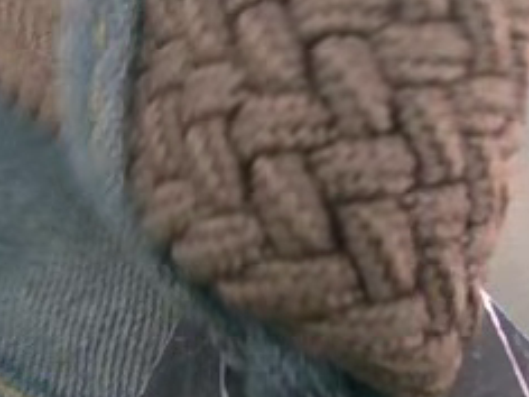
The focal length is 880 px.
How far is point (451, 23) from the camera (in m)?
0.064
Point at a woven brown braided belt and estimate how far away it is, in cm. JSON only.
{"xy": [348, 10], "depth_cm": 6.4}
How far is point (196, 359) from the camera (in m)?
0.069
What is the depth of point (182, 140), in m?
0.065
